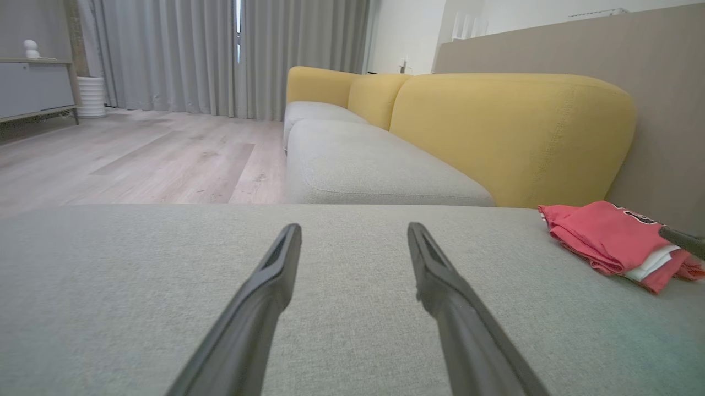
Input: Give me the direct distance from point 107,292 to the garment near 611,239. I need it in feet. A rough figure will do. Number only. (Use 'not visible' if it's out of view.)
Output: 2
